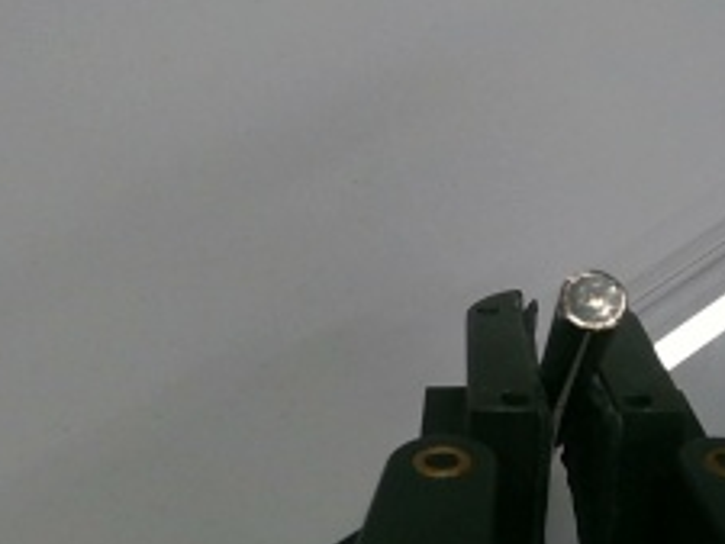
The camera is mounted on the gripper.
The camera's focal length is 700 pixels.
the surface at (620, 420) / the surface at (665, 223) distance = 8.3 cm
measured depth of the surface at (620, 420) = 7.3 cm
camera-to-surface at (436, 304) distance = 14.1 cm
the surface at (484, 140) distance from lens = 16.0 cm
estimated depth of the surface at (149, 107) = 17.7 cm
